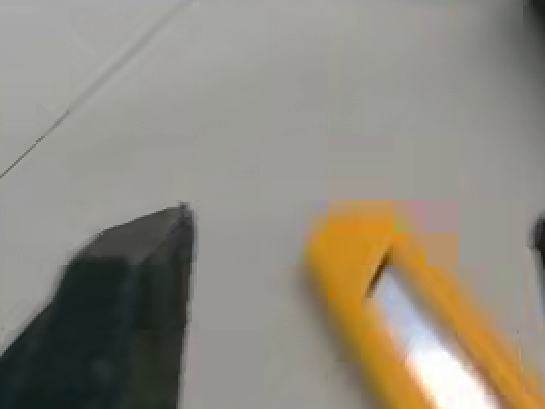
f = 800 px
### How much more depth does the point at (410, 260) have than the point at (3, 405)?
about 122 mm

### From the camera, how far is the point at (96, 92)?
about 252 mm

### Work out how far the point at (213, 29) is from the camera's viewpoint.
about 252 mm

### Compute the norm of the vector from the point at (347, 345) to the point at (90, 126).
about 113 mm

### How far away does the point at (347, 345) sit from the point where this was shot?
about 178 mm

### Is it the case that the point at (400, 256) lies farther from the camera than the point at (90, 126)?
no

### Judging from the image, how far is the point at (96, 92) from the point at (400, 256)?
about 118 mm

